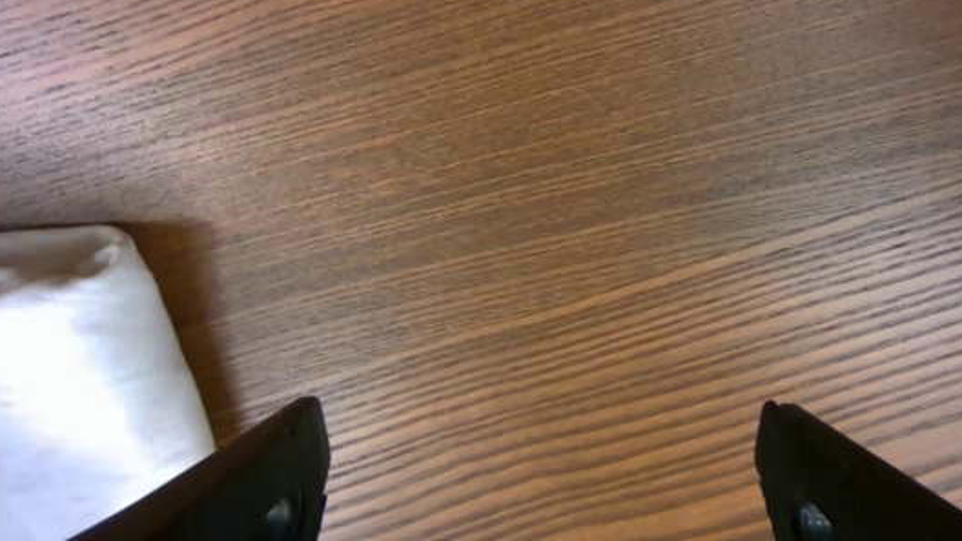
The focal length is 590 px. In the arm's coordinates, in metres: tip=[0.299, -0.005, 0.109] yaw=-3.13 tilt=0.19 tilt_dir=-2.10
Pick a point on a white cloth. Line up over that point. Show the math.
White cloth: pixel (93, 425)
Going straight down, the gripper lands at: (523, 221)
Gap right in the image ≈ -0.141 m
Gap up in the image ≈ -0.058 m
Image right, in the arm's axes = (cos(yaw), sin(yaw)) = (cos(-3.13), sin(-3.13)) = (-1.000, -0.012)
Image up, in the arm's axes = (-sin(yaw), cos(yaw)) = (0.012, -1.000)
Move = gap right · image right + gap up · image up = -0.141 · (-1.000, -0.012) + (-0.058) · (0.012, -1.000) = (0.140, 0.060) m
Goal = tip + move = (0.299, -0.005) + (0.140, 0.060) = (0.439, 0.055) m
Distance to move = √(0.140² + 0.060²) = 0.152 m
Lined up to begin with (within 0.02 m)? 0.152 ≥ 0.02, so no
